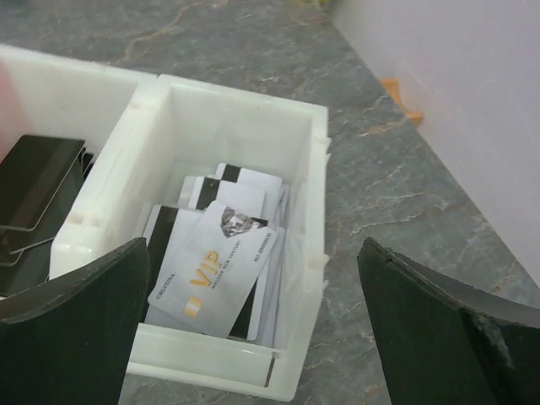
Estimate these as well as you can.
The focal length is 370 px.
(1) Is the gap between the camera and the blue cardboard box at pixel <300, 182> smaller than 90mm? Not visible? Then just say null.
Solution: null
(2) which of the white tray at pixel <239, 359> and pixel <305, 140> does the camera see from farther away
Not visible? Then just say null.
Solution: pixel <305, 140>
